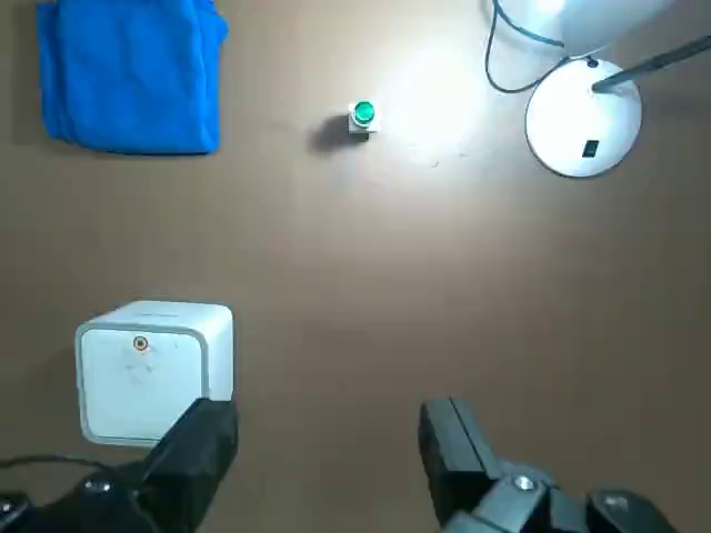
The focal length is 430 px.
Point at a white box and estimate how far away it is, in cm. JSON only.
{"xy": [151, 358], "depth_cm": 47.4}
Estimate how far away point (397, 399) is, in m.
0.606
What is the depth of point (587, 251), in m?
0.564
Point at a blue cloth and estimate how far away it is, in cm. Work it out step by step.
Pixel: (129, 67)
Edge pixels: (41, 77), (218, 77)
Span in pixels = 218 - 41 = 177 px
Real span ≈ 20.9 cm
Distance = focal length * real span / span in pixels = 430 * 20.9 / 177 = 50.8 cm
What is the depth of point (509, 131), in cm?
53.6
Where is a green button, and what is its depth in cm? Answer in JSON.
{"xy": [363, 111], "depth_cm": 46.1}
